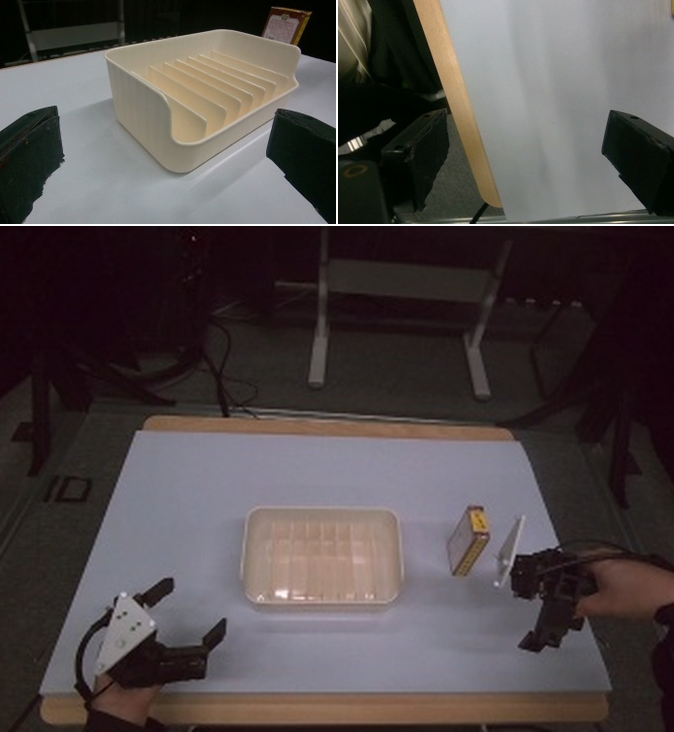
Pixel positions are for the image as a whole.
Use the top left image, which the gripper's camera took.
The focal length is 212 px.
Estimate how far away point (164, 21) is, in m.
1.967
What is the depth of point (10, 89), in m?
0.350
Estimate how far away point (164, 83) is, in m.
0.272
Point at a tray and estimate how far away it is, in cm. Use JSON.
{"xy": [143, 97], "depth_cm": 19.4}
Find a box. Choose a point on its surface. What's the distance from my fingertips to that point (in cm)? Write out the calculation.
Where the fingertips would meet: at (162, 121), depth ~ 11.4 cm
Box: at (287, 23), depth ~ 37.1 cm
Forward = object depth - fingertip depth = 37.1 - 11.4 = 25.7 cm
Right of the fingertips ~ 24.4 cm
Down from the fingertips ~ -15.7 cm
Total distance = sqrt(forward**2 + right**2 + down**2) = sqrt(25.7**2 + 24.4**2 + (-15.7)**2) = 38.8 cm
